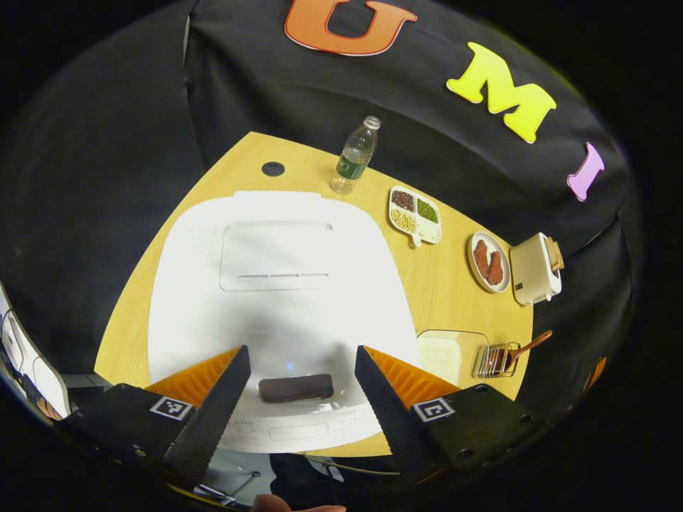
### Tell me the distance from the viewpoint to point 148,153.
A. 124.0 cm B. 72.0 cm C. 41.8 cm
C

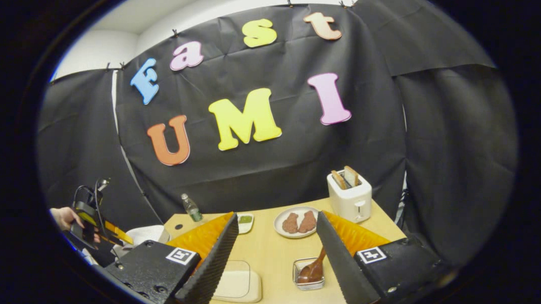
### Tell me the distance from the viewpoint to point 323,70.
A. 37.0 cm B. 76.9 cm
B

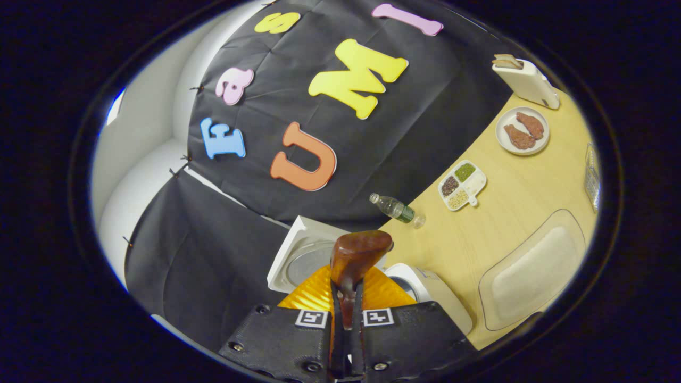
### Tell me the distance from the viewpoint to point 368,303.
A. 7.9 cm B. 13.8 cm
A

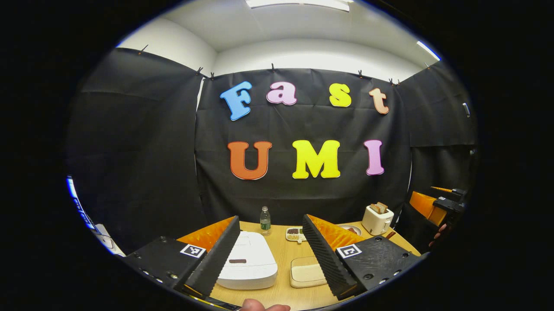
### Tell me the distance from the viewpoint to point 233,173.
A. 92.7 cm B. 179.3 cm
A

